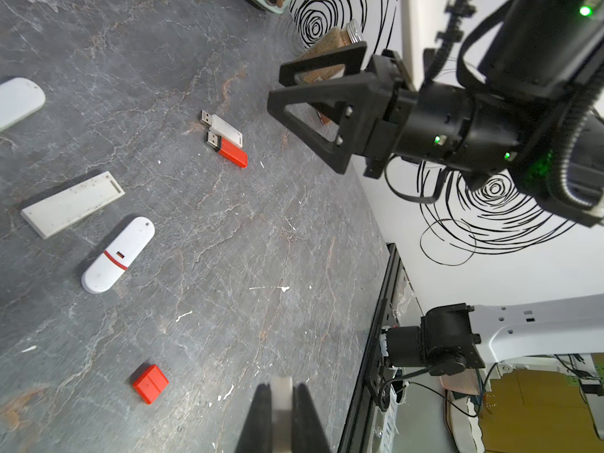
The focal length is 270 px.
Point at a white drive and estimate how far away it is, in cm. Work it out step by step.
Position in the image: (107, 267)
Edges: (87, 290), (150, 221)
Apparent size = sqrt((150 - 87)**2 + (290 - 221)**2) = 93 px
Real size ~ 6.1 cm
Distance = focal length * real size / apparent size = 270 * 6.1 / 93 = 17.7 cm
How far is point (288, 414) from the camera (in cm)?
7.9
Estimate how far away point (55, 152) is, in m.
0.17
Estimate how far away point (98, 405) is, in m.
0.16
